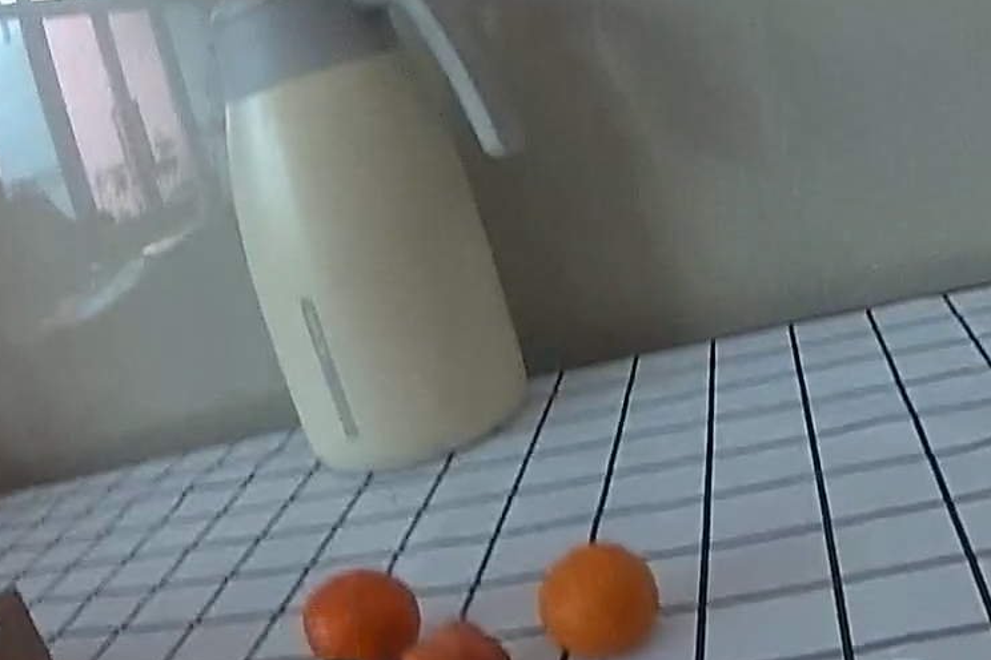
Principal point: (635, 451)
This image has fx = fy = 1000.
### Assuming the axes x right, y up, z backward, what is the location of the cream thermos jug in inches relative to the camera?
-5.2, 3.9, -19.0

